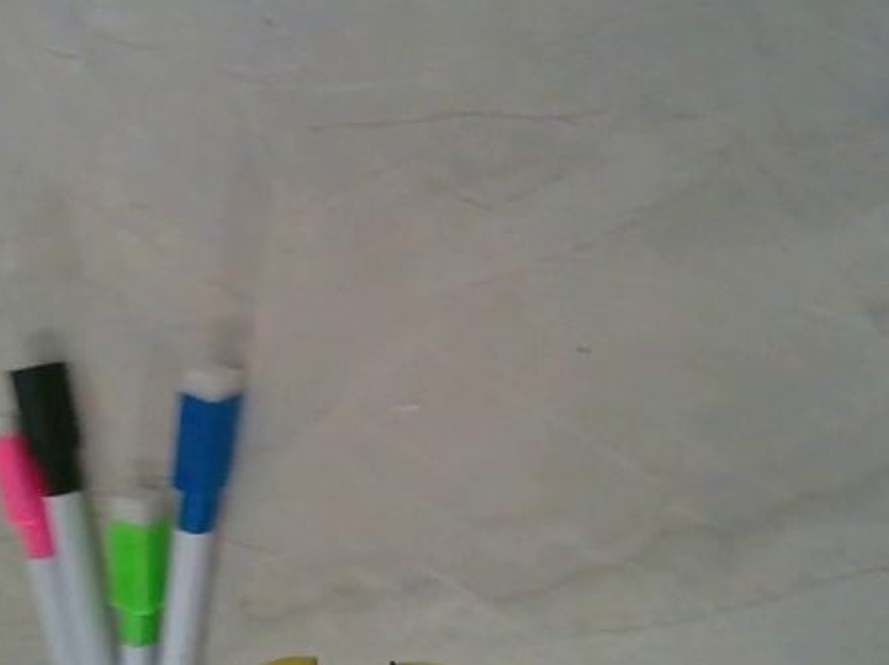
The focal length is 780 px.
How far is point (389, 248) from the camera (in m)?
0.16
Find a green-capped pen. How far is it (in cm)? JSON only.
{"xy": [137, 545], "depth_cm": 19.6}
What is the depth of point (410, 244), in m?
0.16
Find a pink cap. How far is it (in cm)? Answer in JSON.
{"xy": [18, 477], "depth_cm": 20.8}
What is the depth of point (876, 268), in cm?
12.8
